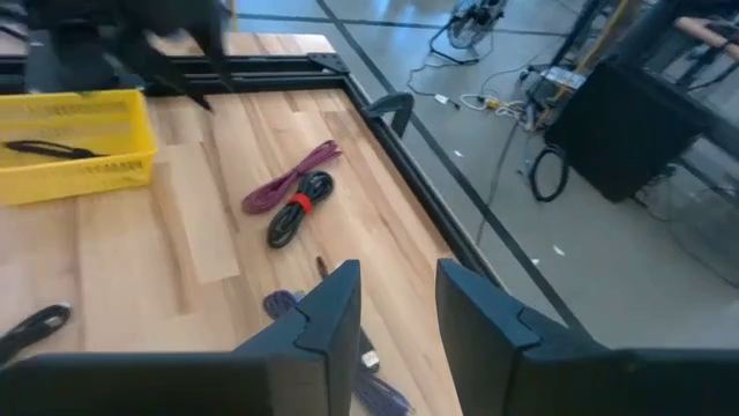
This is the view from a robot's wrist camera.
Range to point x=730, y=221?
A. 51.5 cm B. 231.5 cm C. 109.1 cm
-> B
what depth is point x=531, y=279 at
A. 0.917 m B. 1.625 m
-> B
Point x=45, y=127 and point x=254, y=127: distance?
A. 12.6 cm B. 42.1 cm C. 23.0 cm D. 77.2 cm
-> C
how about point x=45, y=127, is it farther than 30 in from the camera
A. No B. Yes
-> A
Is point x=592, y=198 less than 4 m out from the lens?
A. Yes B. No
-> A
